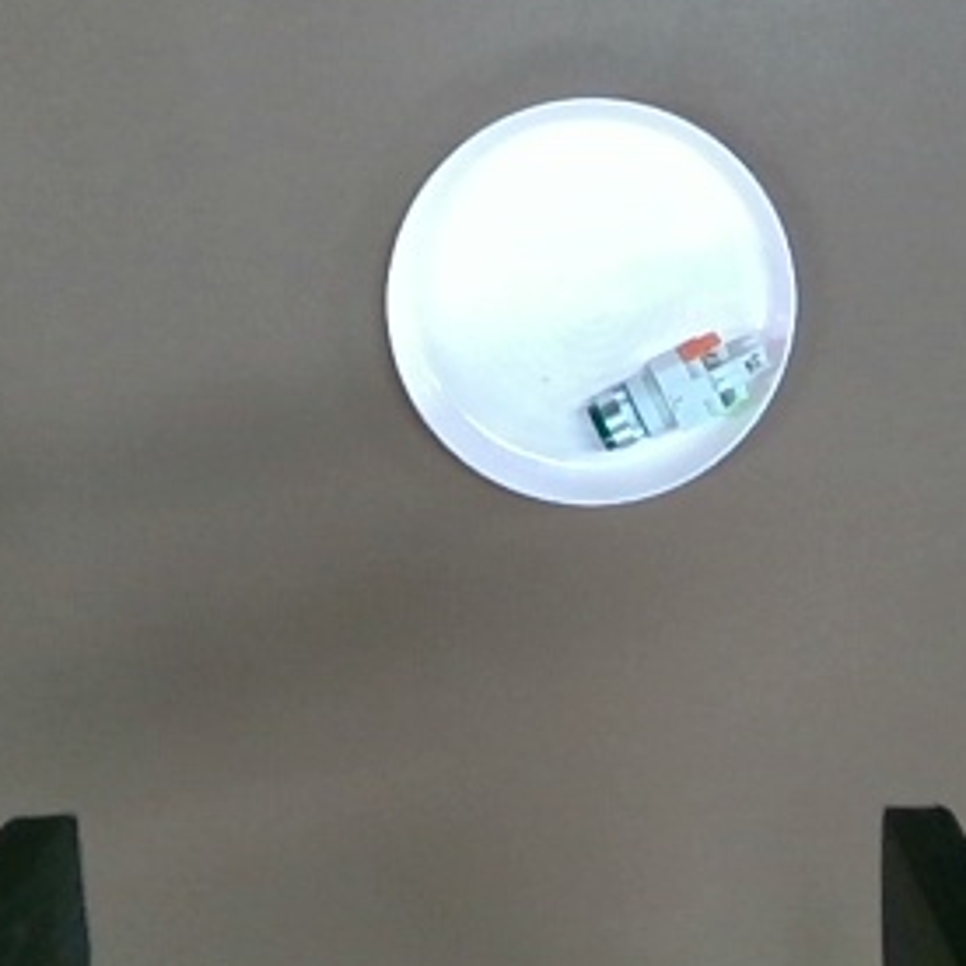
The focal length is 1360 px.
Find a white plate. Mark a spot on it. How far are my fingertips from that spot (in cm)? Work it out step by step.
Where the fingertips would meet: at (482, 838), depth ≈ 16.4 cm
White plate: at (589, 236), depth ≈ 62.0 cm
Ahead = object depth - fingertip depth = 62.0 - 16.4 = 45.6 cm
Right of the fingertips ≈ 1.9 cm
Down from the fingertips ≈ -10.9 cm
Distance = √(ahead² + right² + down²) = √(45.6² + 1.9² + (-10.9)²) = 46.9 cm
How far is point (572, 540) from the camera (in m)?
0.646
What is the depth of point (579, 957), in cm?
67.8
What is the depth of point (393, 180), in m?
0.620
